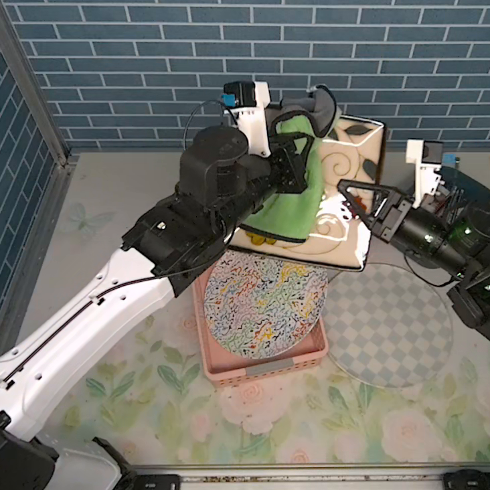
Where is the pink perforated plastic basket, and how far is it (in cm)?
(219, 365), 88.3 cm
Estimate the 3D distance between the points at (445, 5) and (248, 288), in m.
0.68
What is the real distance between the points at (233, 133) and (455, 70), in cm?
75.7
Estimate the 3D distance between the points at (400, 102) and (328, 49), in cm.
23.7
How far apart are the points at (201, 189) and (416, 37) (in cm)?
72.4
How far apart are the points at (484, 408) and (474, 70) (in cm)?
68.8
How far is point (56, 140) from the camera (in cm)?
121.3
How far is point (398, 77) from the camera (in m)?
1.10
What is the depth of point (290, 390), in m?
0.86
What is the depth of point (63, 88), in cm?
112.0
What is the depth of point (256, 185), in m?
0.57
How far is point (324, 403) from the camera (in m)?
0.85
